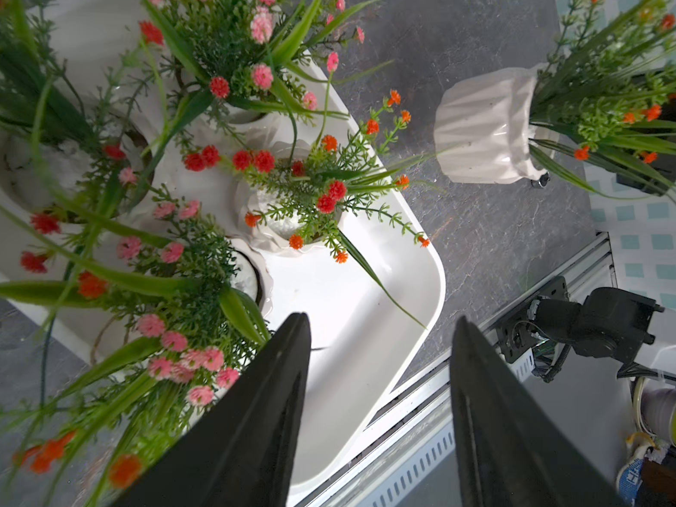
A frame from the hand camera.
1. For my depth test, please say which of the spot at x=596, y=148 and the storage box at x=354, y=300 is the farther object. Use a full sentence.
Of the spot at x=596, y=148 and the storage box at x=354, y=300, the more distant from the viewpoint is the storage box at x=354, y=300.
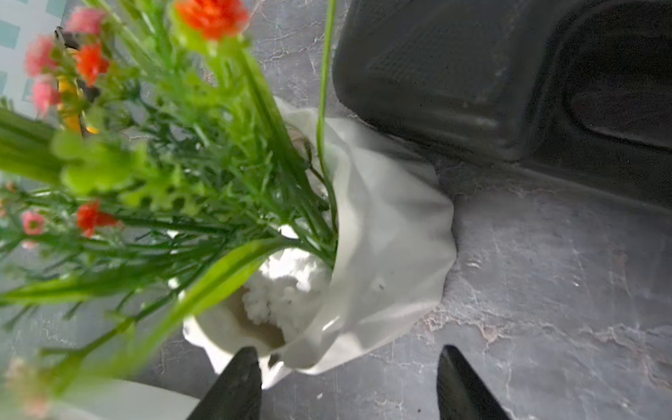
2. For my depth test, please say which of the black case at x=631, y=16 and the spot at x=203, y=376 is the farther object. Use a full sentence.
Of the black case at x=631, y=16 and the spot at x=203, y=376, the more distant from the viewpoint is the spot at x=203, y=376.
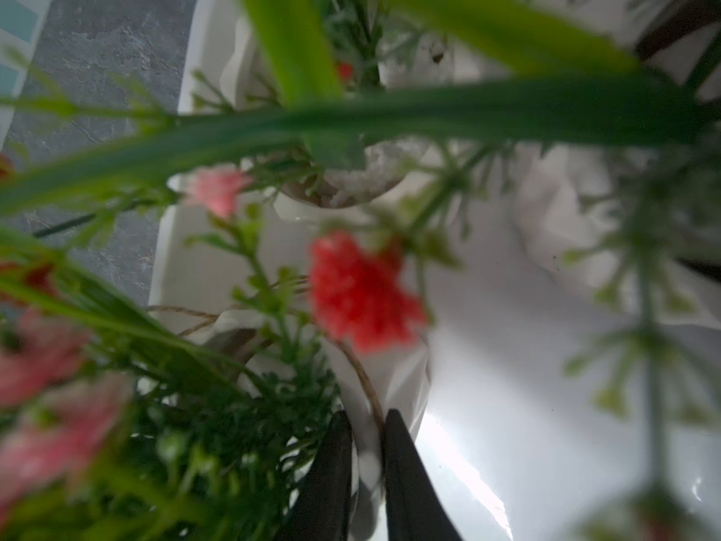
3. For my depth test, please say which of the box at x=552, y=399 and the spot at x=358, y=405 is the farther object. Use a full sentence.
Of the box at x=552, y=399 and the spot at x=358, y=405, the more distant from the viewpoint is the box at x=552, y=399.
